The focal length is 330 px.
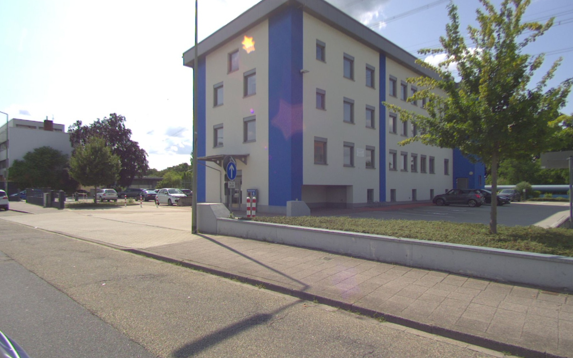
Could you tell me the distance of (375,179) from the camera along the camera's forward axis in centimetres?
2599

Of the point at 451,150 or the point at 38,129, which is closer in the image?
the point at 451,150

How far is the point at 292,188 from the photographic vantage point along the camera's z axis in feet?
63.8

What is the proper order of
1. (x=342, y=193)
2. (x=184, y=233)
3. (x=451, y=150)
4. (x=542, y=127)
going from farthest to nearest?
(x=451, y=150)
(x=342, y=193)
(x=184, y=233)
(x=542, y=127)

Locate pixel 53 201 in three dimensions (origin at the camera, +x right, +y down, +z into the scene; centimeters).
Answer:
(-1848, 171, 2595)

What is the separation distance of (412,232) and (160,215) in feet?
48.6

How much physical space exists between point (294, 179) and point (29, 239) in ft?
42.5

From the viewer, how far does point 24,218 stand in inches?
679

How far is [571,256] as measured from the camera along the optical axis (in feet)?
15.3

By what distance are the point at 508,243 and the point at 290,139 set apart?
581 inches

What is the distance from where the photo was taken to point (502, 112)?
6284 millimetres

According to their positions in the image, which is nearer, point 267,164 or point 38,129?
point 267,164

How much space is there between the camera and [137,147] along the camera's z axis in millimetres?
59675

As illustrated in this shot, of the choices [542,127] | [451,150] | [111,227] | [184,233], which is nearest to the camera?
[542,127]

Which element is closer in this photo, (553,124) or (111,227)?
(553,124)

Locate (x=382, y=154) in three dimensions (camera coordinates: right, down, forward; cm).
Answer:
(768, -190, 2686)

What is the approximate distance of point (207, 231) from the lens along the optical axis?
420 inches

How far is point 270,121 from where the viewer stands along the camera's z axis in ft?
67.8

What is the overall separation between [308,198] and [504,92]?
18306 millimetres

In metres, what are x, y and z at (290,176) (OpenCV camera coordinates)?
(0.24, -0.16, 19.42)

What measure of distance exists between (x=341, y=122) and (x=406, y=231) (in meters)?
17.0

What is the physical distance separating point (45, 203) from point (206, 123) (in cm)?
1451

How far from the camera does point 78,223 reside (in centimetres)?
1451
